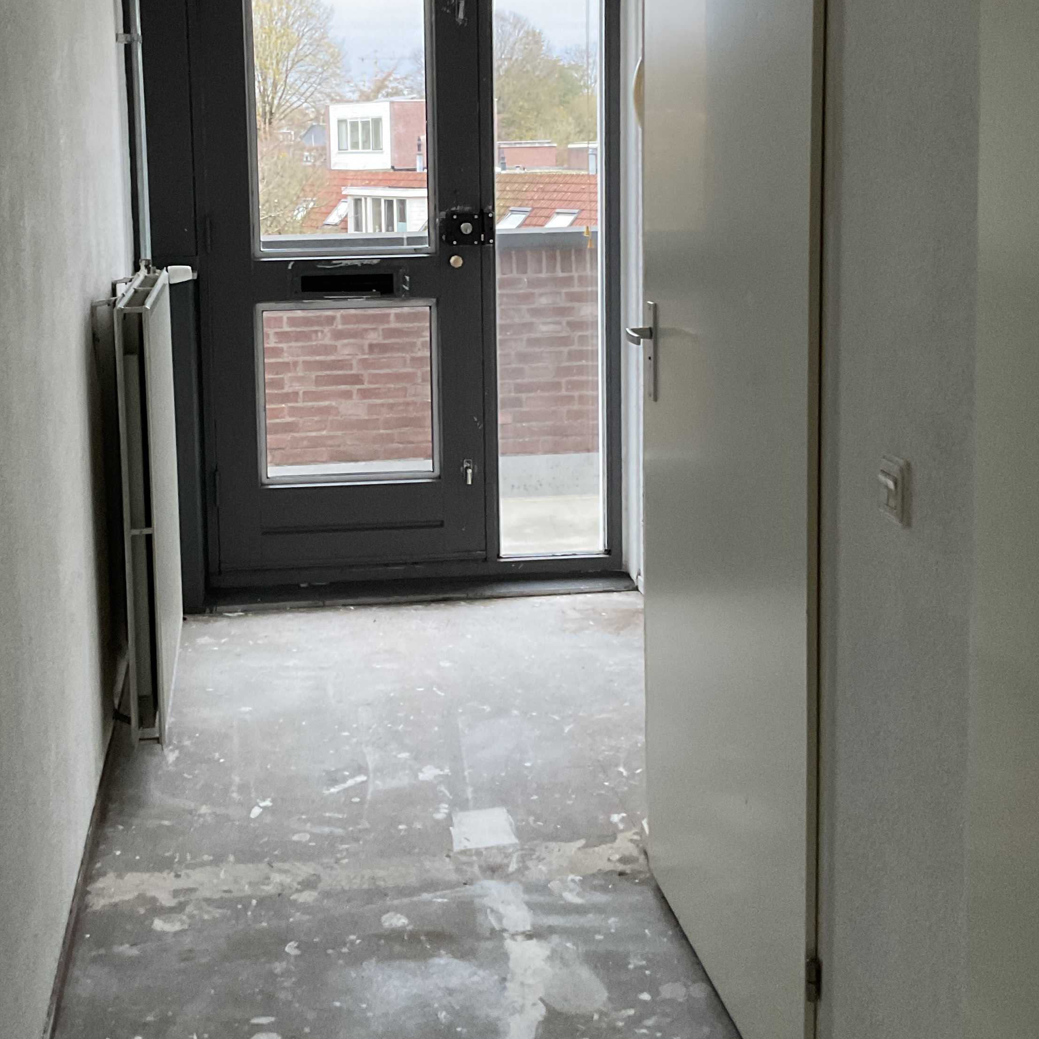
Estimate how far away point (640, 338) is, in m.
2.779
